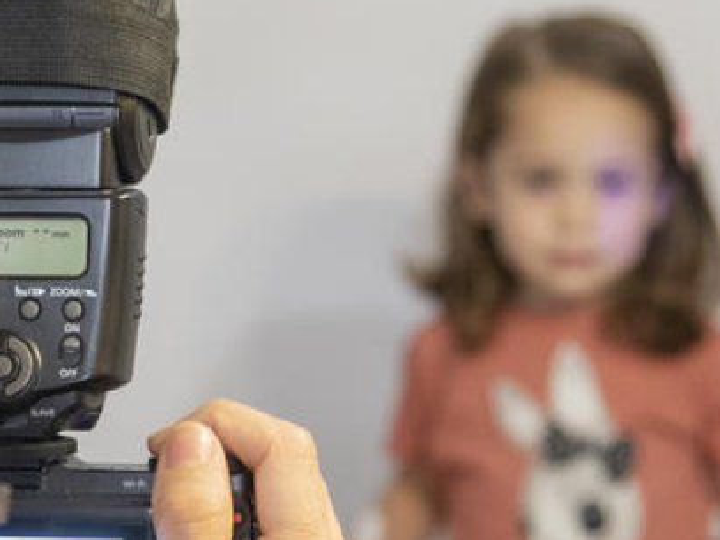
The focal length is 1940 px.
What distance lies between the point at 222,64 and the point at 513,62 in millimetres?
342

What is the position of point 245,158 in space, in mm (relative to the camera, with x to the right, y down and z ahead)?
(-125, -121, 2097)

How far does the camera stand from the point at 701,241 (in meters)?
1.96

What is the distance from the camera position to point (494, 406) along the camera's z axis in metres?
1.91

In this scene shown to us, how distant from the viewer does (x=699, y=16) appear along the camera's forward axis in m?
2.06

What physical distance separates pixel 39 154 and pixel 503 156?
3.70 feet

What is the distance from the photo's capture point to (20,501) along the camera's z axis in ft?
2.58

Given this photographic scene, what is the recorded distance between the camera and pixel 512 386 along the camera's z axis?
6.29ft

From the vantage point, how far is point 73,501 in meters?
0.78

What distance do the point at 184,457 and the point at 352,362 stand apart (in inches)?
54.8

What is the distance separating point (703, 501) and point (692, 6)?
52cm

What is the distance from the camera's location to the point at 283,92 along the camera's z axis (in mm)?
2088

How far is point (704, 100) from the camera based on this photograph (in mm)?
2069

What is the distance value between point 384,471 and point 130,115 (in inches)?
52.5

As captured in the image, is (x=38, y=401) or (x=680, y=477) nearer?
(x=38, y=401)

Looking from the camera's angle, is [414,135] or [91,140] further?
[414,135]

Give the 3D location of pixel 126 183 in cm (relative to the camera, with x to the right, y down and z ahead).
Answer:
(-11, -4, 87)

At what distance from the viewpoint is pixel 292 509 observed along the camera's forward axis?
0.76m

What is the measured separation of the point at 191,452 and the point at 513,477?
117 cm

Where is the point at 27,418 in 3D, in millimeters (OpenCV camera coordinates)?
(-144, 64, 830)

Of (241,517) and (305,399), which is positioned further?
(305,399)
